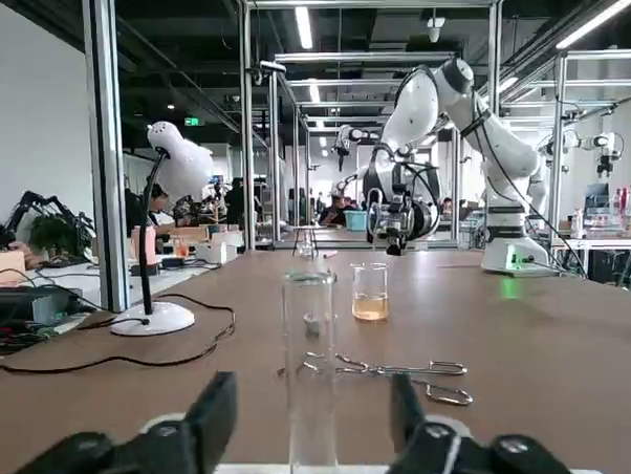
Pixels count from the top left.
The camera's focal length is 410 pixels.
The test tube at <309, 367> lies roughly 1.0 cm from the fingertips.
